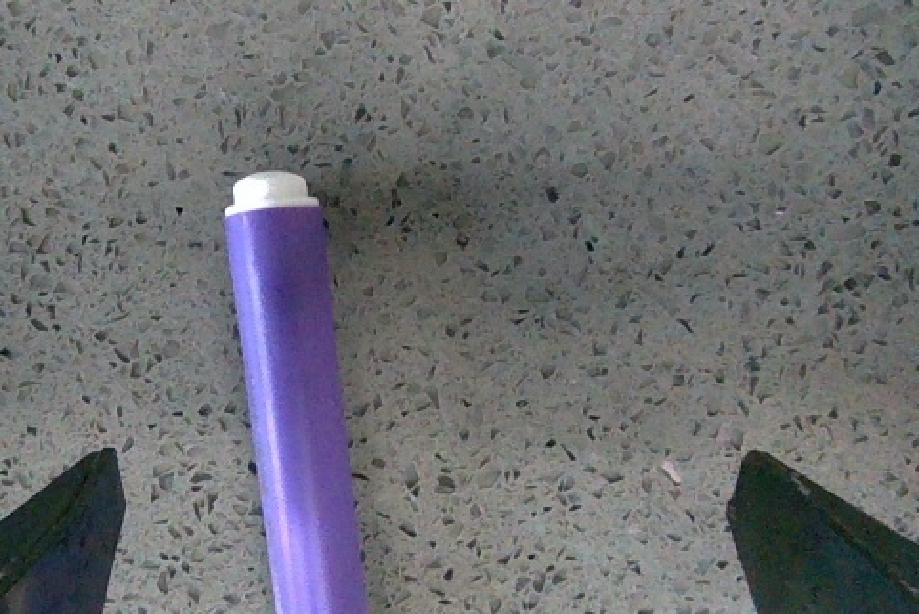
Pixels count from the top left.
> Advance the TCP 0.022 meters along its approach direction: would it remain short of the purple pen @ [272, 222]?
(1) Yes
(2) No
1
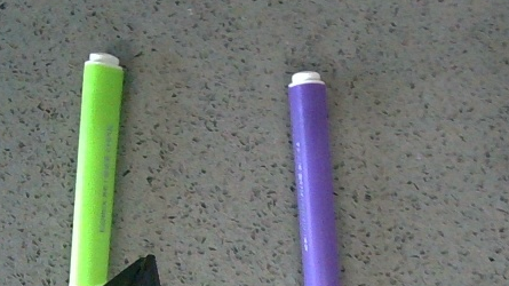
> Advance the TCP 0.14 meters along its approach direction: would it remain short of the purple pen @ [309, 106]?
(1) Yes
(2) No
2
